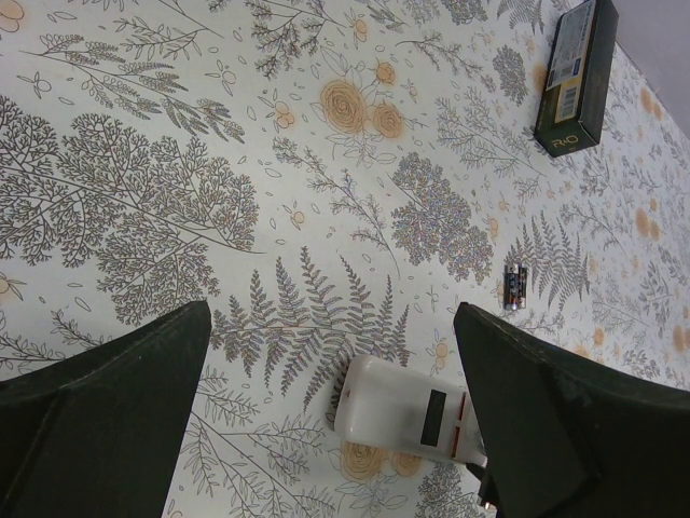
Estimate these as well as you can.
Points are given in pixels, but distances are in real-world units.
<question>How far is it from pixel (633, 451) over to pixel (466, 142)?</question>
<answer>13.8 inches</answer>
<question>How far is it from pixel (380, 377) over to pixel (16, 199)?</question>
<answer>8.6 inches</answer>
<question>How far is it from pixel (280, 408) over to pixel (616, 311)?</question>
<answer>17.6 inches</answer>
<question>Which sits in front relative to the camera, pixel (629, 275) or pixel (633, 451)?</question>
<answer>pixel (633, 451)</answer>
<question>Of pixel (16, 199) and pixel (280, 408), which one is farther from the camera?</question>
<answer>pixel (280, 408)</answer>
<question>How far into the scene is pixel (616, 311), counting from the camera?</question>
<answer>19.8 inches</answer>
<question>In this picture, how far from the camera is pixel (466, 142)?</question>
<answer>14.8 inches</answer>
